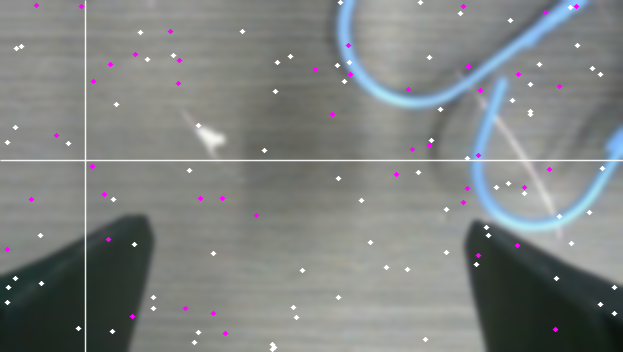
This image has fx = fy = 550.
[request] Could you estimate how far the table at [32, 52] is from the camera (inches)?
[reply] 7.9 inches
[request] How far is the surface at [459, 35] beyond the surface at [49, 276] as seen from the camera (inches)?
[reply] 3.9 inches
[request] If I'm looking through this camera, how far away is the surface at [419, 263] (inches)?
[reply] 8.7 inches
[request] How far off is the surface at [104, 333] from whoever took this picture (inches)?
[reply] 4.6 inches
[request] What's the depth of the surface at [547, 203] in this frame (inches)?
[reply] 8.4 inches
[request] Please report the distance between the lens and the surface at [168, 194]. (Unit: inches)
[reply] 8.5 inches
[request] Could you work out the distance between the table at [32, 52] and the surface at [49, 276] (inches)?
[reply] 5.3 inches
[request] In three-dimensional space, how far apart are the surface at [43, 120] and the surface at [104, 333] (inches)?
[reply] 4.8 inches
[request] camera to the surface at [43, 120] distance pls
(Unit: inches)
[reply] 8.2 inches
